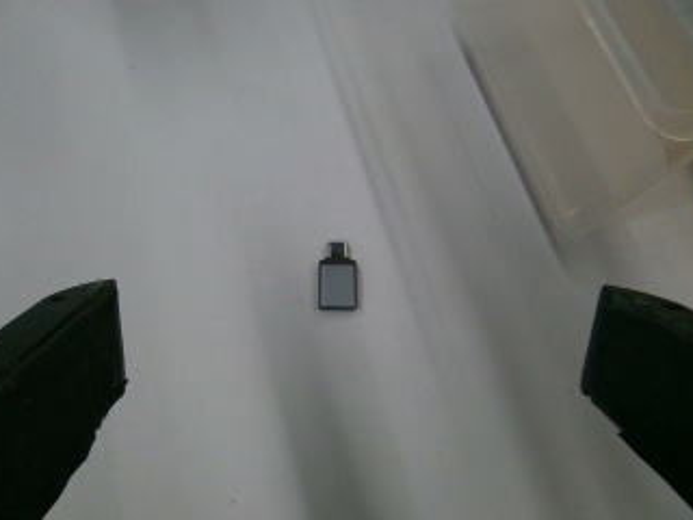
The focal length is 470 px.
- the surface at column 642, row 102 vs the surface at column 189, row 395 nearer: the surface at column 189, row 395
- the surface at column 14, row 386/the adapter at column 338, row 284 farther from lens: the adapter at column 338, row 284
- 3D dist the adapter at column 338, row 284 to the surface at column 87, row 486: 11.3 cm
- the surface at column 555, row 469 depth from viewpoint: 17.1 cm
